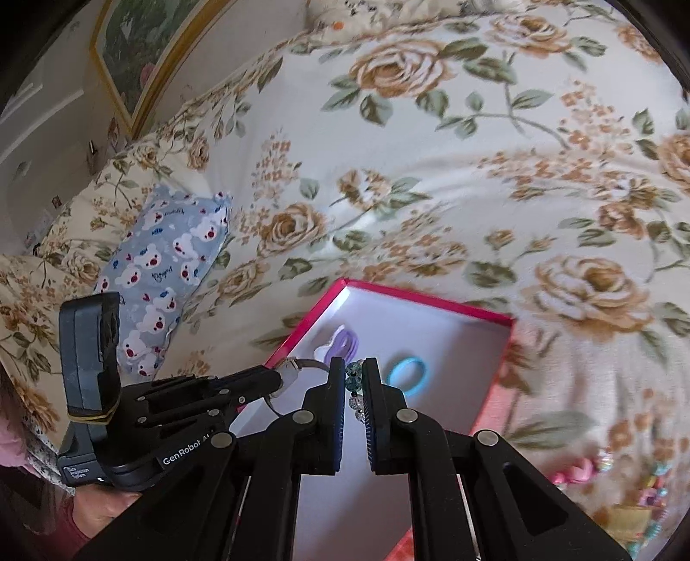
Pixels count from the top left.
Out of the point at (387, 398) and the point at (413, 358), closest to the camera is the point at (387, 398).
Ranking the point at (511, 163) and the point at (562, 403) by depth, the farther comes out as the point at (511, 163).
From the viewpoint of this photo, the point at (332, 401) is 3.4 inches away.
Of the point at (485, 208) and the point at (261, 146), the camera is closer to the point at (485, 208).
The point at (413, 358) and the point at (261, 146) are 20.5 inches apart.
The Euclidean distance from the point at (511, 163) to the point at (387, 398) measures 16.4 inches.
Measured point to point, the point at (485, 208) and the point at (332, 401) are 14.0 inches apart.
